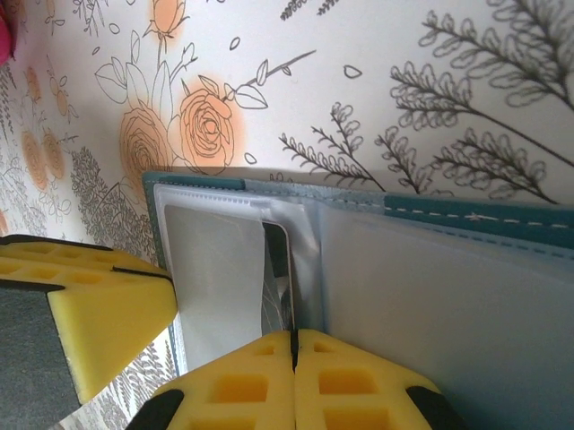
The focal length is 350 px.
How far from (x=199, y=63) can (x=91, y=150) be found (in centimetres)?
9.4

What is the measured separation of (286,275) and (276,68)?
51 mm

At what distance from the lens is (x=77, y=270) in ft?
0.376

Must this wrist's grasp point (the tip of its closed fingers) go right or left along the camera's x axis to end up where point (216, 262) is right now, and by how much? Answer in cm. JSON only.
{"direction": "left", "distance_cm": 2.4}

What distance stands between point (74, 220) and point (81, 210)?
17mm

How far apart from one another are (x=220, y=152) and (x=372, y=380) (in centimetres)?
7.3

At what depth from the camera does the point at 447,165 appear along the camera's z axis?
2.55 inches

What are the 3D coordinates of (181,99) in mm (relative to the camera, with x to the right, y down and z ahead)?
(-34, -37, 111)

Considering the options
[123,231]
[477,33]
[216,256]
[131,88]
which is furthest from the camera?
[123,231]

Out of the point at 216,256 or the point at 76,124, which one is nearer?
the point at 216,256

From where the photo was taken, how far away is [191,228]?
112 mm

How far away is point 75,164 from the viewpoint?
18.4cm

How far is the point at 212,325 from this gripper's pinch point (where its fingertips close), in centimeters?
3.7

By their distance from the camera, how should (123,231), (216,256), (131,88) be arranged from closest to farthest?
(216,256)
(131,88)
(123,231)

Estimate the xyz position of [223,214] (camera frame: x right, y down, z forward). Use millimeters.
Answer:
(-19, 0, 99)

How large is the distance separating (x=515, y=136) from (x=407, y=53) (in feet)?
0.079

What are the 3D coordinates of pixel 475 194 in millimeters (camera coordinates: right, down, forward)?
(34, -4, 63)

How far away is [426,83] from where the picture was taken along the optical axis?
0.063 m

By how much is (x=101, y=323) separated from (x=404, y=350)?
0.087 metres

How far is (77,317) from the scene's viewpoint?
9.9cm

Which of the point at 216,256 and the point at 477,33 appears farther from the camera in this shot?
the point at 216,256

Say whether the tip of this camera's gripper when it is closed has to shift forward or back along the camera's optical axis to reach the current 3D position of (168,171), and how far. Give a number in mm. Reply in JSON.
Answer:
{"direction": "forward", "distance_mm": 34}

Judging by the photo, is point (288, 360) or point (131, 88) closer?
point (288, 360)

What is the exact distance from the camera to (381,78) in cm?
6.8

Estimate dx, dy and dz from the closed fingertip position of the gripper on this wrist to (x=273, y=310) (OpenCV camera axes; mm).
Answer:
(-5, -10, 2)

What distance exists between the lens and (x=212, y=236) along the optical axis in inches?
4.17

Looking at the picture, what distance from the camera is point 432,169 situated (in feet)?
0.219
